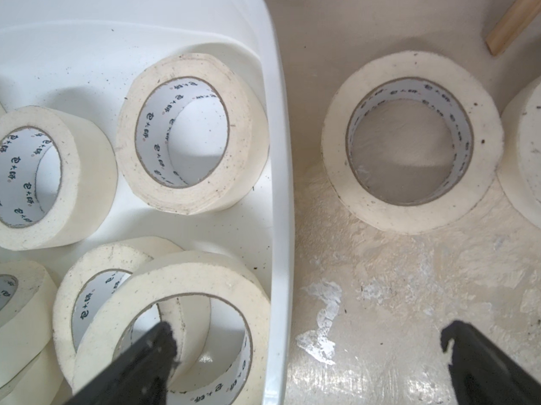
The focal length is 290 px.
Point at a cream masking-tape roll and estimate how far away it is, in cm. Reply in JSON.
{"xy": [33, 132], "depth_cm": 25.7}
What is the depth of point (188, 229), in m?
0.253
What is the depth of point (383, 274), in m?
0.223
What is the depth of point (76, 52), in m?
0.274
